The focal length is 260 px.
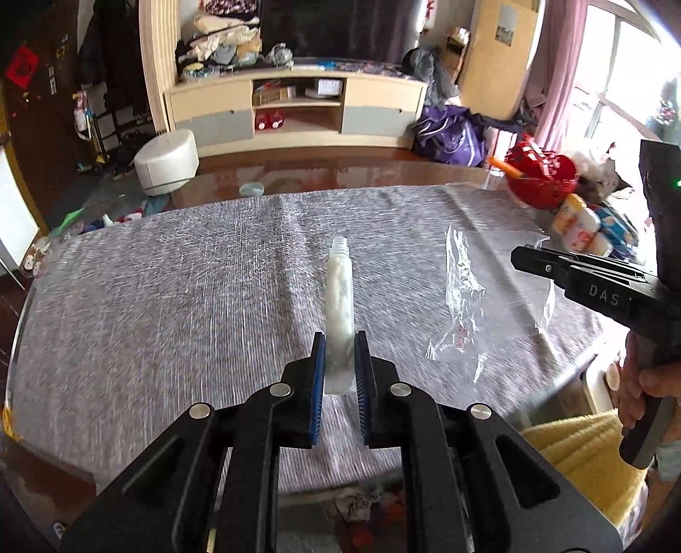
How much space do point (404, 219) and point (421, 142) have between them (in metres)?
1.316

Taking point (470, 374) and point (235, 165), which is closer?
point (470, 374)

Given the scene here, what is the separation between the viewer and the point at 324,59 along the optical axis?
128.1 cm

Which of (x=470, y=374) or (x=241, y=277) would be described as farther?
(x=241, y=277)

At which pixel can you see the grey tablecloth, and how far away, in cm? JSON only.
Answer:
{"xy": [170, 277], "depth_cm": 28.6}

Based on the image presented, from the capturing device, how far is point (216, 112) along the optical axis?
3.624 ft

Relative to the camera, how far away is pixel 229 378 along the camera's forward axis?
222 millimetres

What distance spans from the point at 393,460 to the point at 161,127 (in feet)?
5.337

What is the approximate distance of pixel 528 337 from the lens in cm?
27.6

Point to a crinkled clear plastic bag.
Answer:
(468, 294)

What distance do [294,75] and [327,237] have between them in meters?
1.287

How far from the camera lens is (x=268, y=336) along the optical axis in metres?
0.256

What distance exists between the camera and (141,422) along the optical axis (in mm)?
171

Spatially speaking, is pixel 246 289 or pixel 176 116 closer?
pixel 246 289

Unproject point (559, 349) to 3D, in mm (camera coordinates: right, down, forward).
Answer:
(309, 108, 264)

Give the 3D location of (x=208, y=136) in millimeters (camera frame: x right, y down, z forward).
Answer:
(-748, -771, 1188)

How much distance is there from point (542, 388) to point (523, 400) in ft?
0.133

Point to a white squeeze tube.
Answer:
(339, 294)

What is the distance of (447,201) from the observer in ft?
1.465

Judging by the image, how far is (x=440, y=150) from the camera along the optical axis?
137.6 cm
